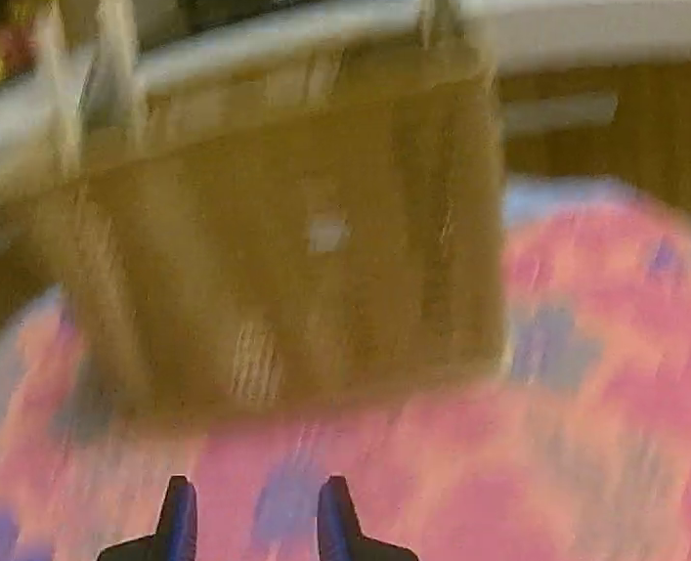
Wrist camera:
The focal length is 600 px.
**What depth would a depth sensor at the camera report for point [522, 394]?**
Approximately 25.3 cm.

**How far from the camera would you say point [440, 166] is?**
Approximately 19.8 cm.

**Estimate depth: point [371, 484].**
Approximately 23.3 cm.

